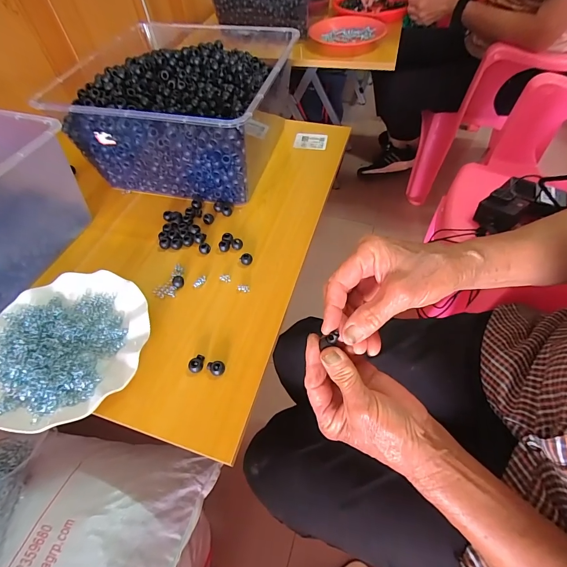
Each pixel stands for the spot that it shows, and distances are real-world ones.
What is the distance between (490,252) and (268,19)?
2.891 feet

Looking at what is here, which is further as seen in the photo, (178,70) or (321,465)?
(178,70)

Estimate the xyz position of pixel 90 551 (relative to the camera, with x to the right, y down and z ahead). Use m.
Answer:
(-0.201, 0.279, 0.334)

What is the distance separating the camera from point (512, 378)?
350 mm

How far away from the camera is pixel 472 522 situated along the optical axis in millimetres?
254

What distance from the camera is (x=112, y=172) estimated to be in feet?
1.641

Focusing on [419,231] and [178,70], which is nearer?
[178,70]

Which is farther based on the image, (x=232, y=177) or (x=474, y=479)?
(x=232, y=177)

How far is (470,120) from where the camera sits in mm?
964

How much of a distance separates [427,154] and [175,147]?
0.928 meters

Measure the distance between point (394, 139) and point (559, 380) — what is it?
3.493 feet

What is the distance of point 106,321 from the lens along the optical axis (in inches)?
14.85

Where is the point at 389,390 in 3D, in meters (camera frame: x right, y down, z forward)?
(0.099, 0.100, 0.302)

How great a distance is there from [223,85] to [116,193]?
0.247 metres

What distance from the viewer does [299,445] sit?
1.215 ft

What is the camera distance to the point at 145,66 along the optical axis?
1.639 feet

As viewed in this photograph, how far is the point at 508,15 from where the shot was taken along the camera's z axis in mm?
753

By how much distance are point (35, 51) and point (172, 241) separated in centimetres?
50.7

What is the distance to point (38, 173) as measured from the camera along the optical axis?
1.422ft

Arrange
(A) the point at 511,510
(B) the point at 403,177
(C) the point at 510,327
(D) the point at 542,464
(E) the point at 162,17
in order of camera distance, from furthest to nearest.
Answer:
(B) the point at 403,177, (E) the point at 162,17, (C) the point at 510,327, (D) the point at 542,464, (A) the point at 511,510

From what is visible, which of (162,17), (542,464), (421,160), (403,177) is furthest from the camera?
(403,177)

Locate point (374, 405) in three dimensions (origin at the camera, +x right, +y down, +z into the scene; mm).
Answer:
(74, 99, 263)

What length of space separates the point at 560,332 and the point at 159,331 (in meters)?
0.442
